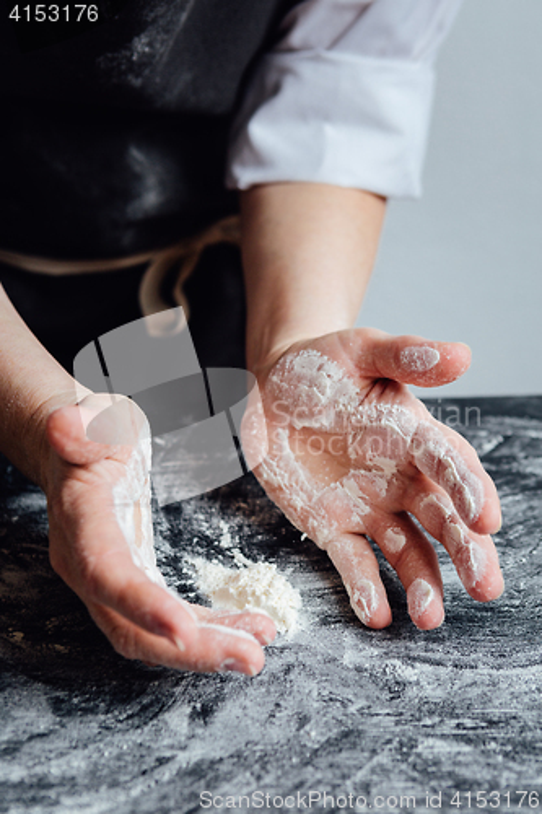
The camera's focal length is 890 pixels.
Measured from the camera, the rolled sleeve cuff near 334,122 is 65.2 centimetres away.
